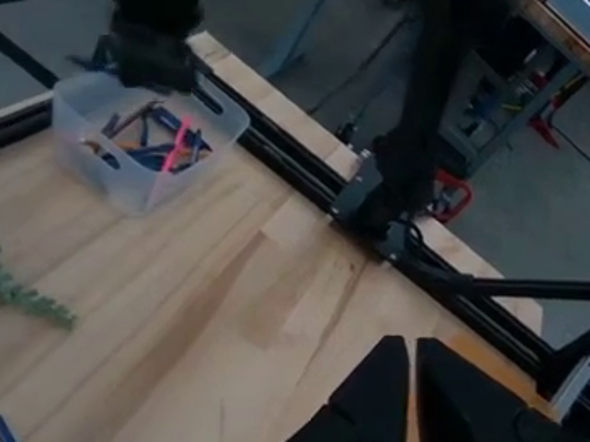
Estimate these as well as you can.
Work out how the tool tip must move in its own frame to touch the blue pen at column 0, row 426. (in m) Reply in plain English. Answer: From the current fingertip position, the blue pen at column 0, row 426 is reached by moving 0.289m left, 0.192m down and 0.242m forward.
